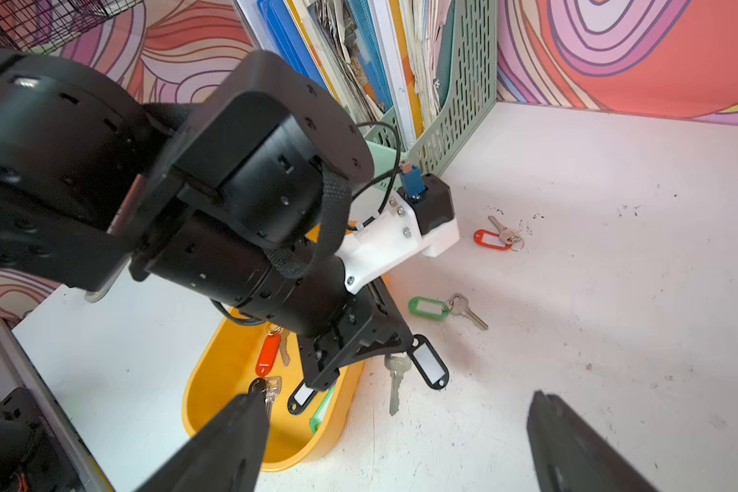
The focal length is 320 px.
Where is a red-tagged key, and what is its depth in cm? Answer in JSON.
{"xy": [489, 240], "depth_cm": 41.8}
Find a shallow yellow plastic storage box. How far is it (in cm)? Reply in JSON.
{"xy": [222, 377], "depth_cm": 35.6}
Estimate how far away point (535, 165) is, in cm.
47.7
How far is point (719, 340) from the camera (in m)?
0.299
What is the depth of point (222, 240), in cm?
16.8
